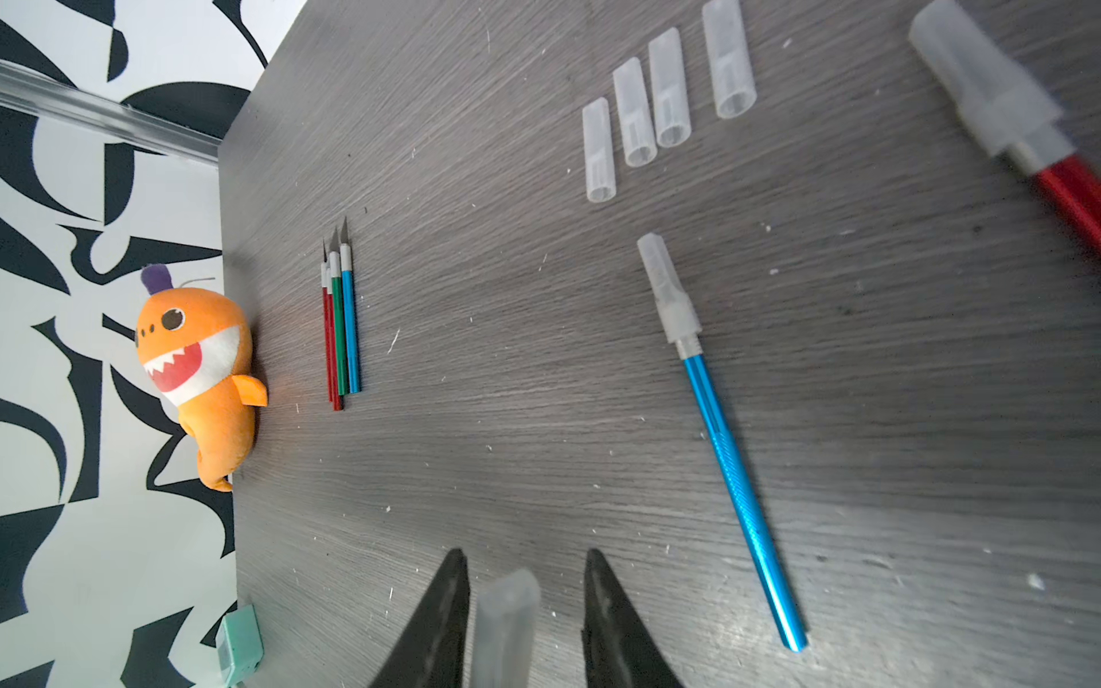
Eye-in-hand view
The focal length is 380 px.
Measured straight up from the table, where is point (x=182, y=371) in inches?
2.9 inches.
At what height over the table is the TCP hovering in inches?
3.2 inches.
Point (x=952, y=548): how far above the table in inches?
0.0 inches.
